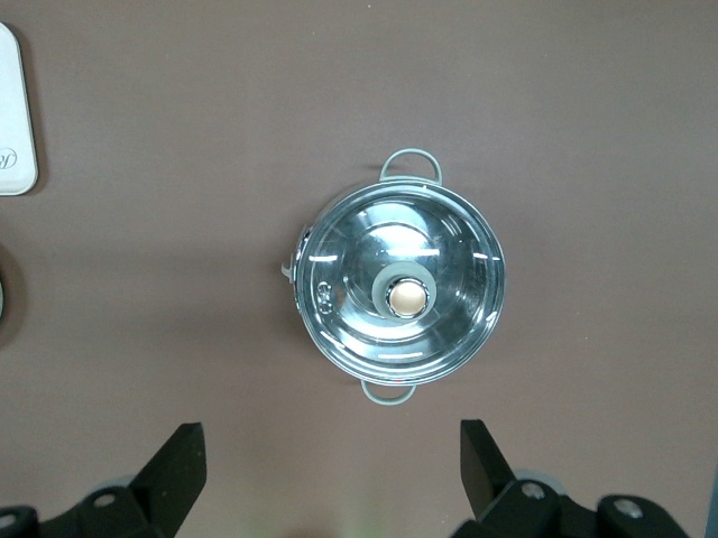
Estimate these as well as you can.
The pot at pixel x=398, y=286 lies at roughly 17.7 in from the camera.
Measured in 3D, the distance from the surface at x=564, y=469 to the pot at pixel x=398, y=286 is 19.2 in.
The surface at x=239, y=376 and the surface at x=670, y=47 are 30.2 in apart.
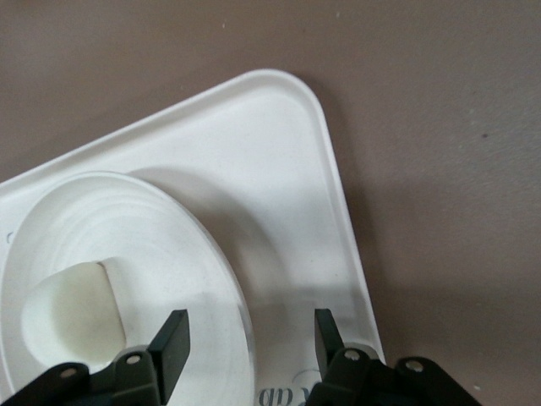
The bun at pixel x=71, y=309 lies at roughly 7.4 in from the camera.
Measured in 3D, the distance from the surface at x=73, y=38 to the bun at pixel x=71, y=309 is 7.3 in.
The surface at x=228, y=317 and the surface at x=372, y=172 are 4.3 in apart.
